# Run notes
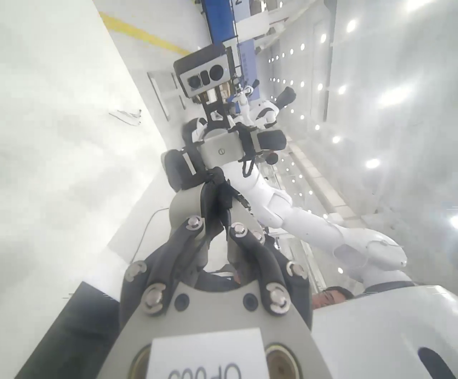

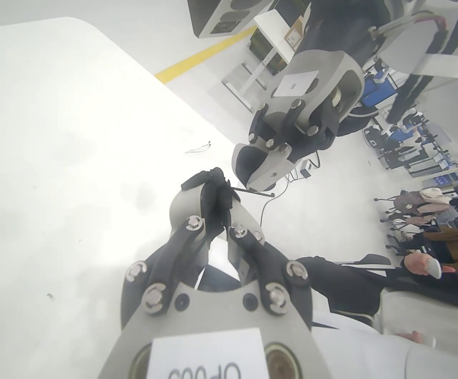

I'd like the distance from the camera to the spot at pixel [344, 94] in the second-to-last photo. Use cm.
435 centimetres
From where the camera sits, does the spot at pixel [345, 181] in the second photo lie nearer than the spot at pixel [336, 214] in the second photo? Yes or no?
No
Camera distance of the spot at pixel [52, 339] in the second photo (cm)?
21 centimetres
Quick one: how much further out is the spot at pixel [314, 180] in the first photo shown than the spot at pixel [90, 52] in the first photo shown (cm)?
553 centimetres
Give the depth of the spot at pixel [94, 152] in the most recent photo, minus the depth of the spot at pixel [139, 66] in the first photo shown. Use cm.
-125 centimetres
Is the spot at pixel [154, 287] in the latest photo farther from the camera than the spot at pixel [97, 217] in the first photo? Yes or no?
No
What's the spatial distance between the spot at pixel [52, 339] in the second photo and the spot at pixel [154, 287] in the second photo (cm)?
30 centimetres
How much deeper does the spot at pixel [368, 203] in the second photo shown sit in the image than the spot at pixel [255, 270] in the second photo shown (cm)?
301 centimetres
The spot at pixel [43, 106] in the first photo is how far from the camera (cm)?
23 centimetres
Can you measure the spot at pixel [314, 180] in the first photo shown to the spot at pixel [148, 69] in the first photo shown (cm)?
597 centimetres
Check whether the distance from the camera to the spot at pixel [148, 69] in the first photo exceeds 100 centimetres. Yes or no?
Yes
